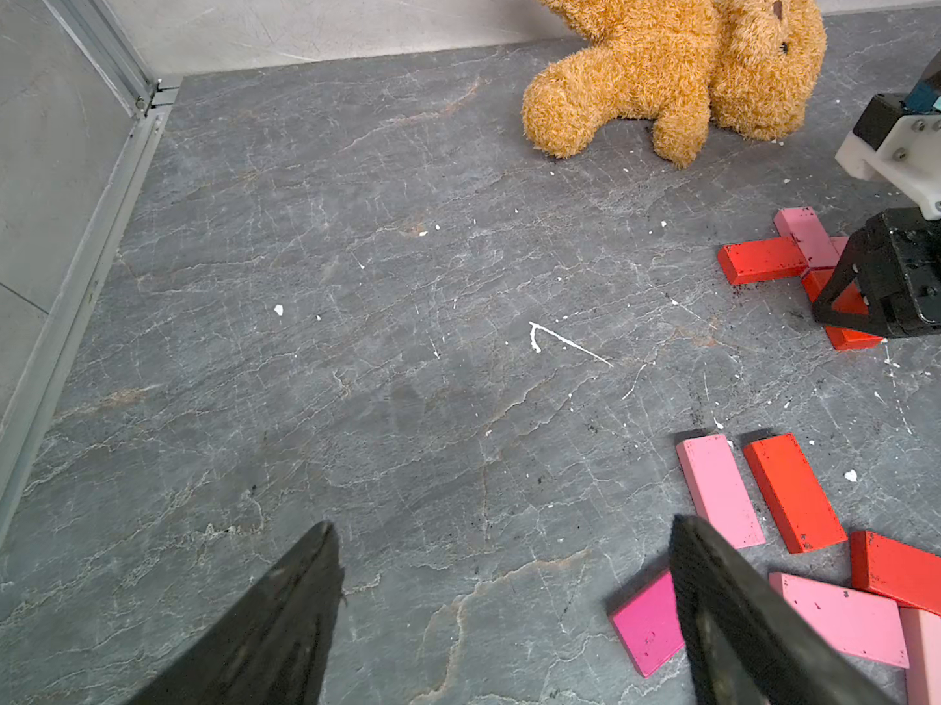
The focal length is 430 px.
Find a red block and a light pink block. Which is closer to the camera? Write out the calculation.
Red block: at (931, 584), depth ≈ 24.1 cm
Light pink block: at (714, 481), depth ≈ 26.6 cm
Compare the depths: 24.1 < 26.6
Closer to the camera: red block
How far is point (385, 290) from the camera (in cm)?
35.2
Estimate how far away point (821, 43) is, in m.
0.396
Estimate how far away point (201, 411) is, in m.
0.304
